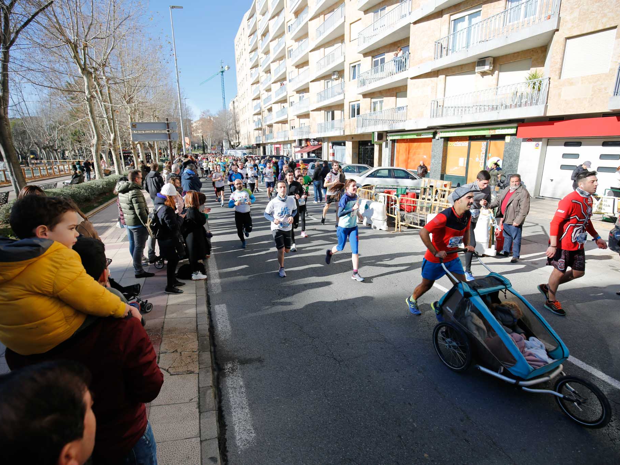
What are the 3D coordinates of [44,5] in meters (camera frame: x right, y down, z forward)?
(-7.21, -6.16, 8.83)

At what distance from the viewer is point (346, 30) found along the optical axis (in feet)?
86.7

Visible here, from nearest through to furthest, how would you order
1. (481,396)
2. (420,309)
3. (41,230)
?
(41,230), (481,396), (420,309)

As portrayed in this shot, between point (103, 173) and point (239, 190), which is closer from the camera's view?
point (239, 190)

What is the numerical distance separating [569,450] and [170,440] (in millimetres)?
3159

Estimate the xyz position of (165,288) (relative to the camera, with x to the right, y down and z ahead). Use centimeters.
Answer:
(-246, 95, 553)

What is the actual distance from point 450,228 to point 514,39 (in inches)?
580

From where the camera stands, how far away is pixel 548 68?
13.8m

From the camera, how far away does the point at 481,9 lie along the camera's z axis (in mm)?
16391

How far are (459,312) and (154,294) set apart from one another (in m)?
4.50

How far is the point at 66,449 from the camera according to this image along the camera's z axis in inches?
36.0

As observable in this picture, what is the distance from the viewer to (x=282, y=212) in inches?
241

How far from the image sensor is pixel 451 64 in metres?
17.5

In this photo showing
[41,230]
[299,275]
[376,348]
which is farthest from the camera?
[299,275]

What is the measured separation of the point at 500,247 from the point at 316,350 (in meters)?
5.72

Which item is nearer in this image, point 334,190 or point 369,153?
point 334,190

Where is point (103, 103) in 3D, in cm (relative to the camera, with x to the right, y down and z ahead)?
(-1204, -756, 1899)

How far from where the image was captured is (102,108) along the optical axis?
18729 mm

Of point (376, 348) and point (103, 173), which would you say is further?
point (103, 173)

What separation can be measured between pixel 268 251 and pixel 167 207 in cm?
296

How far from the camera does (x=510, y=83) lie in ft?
51.2

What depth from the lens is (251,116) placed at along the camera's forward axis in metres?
66.7

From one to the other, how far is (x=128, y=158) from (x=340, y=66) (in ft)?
113
